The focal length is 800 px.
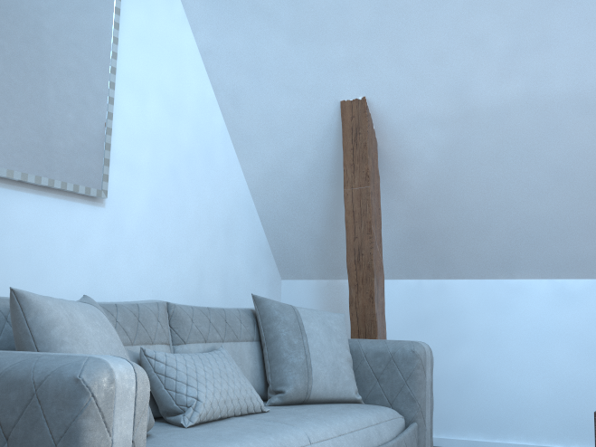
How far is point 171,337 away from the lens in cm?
318

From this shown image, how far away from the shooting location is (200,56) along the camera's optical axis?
446cm

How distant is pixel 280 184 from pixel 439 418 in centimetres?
164

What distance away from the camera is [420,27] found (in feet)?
12.7

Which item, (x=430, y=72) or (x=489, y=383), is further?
(x=489, y=383)

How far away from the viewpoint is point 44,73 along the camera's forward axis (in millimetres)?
3391

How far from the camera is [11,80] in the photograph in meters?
3.23

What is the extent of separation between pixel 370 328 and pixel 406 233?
665 millimetres

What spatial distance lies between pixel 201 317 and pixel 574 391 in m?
2.19

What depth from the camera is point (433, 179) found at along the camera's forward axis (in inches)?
171

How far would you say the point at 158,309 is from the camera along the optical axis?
121 inches

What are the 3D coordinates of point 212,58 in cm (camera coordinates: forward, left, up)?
(444, 47, 91)

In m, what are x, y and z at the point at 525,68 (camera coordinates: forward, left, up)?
(3.78, -1.10, 0.75)

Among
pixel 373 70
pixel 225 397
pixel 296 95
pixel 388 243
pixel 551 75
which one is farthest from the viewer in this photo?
pixel 388 243

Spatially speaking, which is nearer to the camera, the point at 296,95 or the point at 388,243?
the point at 296,95

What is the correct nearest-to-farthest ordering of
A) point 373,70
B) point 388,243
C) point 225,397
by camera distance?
point 225,397 < point 373,70 < point 388,243

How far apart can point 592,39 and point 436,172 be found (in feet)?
3.64

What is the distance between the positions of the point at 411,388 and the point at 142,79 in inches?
77.9

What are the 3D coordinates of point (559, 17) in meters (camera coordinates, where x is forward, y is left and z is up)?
(3.58, -1.20, 0.95)

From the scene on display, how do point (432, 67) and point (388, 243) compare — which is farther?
point (388, 243)

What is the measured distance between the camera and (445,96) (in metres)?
4.03

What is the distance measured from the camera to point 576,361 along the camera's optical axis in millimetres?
4309

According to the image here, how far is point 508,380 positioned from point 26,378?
3.22m
